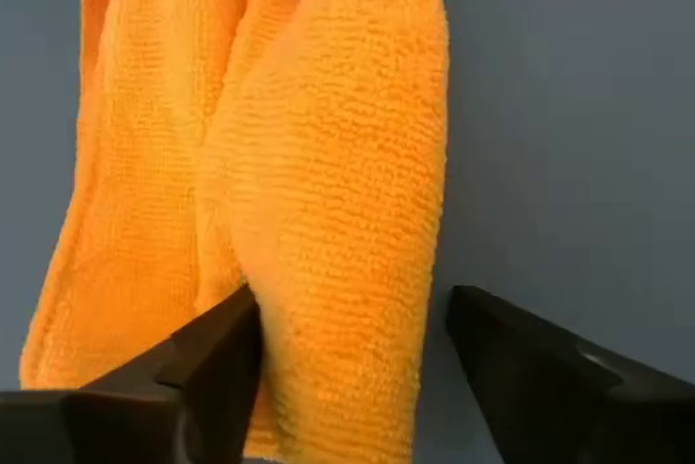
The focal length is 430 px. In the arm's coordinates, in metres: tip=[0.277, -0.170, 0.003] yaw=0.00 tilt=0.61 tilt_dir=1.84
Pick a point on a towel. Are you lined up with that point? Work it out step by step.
Towel: at (344, 216)
Spot straight below the gripper: (360, 306)
Offset right in the picture: about 0.000 m
Offset up in the picture: about 0.017 m
Picture right, in the arm's axes = (cos(yaw), sin(yaw)) = (cos(0.00), sin(0.00)) = (1.000, 0.000)
Picture up, in the arm's axes = (-sin(yaw), cos(yaw)) = (0.000, 1.000)
Move = offset right * picture right + offset up * picture up = 0.000 * (1.000, 0.000) + 0.017 * (0.000, 1.000) = (0.000, 0.017) m
New position = tip + move = (0.277, -0.170) + (0.000, 0.017) = (0.277, -0.153) m
Distance to move = sqrt(0.000^2 + 0.017^2) = 0.017 m
Lined up (within 0.02 m)? 0.017 < 0.02, so yes
